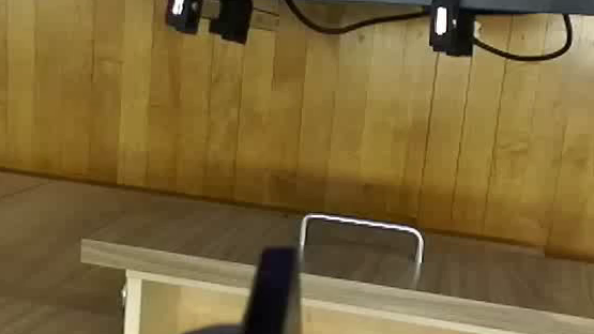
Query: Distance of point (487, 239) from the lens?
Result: about 1.37 meters
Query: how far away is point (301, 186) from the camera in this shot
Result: about 1.45 meters
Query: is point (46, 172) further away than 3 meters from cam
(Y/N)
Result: N
